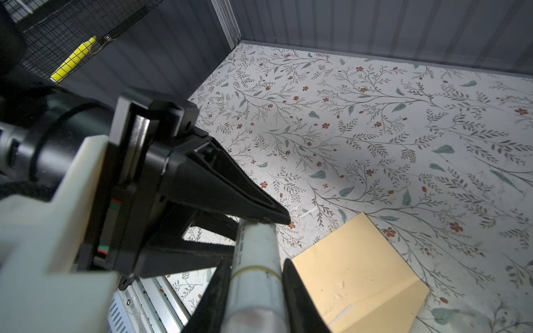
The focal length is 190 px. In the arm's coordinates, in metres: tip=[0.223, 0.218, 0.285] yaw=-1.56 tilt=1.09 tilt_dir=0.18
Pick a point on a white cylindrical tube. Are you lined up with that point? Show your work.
White cylindrical tube: at (256, 310)
Where the gripper would land if lowered vertically: (254, 269)
Offset right in the picture ≈ 0.009 m
Offset up in the picture ≈ -0.015 m
Picture right, in the arm's axes = (cos(yaw), sin(yaw)) = (cos(-1.56), sin(-1.56)) = (0.011, -1.000)
Picture up, in the arm's axes = (-sin(yaw), cos(yaw)) = (1.000, 0.011)
Move = offset right × picture right + offset up × picture up = 0.009 × (0.011, -1.000) + (-0.015) × (1.000, 0.011) = (-0.015, -0.009) m
Target = tip + move = (0.223, 0.218) + (-0.015, -0.009) = (0.208, 0.209) m
Length of the move = √((-0.015)² + (-0.009)²) = 0.017 m
Lined up (within 0.02 m)? 0.017 < 0.02, so yes
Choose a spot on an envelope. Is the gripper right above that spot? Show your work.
Envelope: at (367, 290)
Where the gripper would land if lowered vertically: (254, 269)
Offset right in the picture ≈ 0.092 m
Offset up in the picture ≈ -0.005 m
Picture right, in the arm's axes = (cos(yaw), sin(yaw)) = (cos(-1.56), sin(-1.56)) = (0.011, -1.000)
Picture up, in the arm's axes = (-sin(yaw), cos(yaw)) = (1.000, 0.011)
Move = offset right × picture right + offset up × picture up = 0.092 × (0.011, -1.000) + (-0.005) × (1.000, 0.011) = (-0.004, -0.092) m
Target = tip + move = (0.223, 0.218) + (-0.004, -0.092) = (0.219, 0.126) m
Length of the move = √((-0.004)² + (-0.092)²) = 0.092 m
Lined up (within 0.02 m)? 0.092 ≥ 0.02, so no
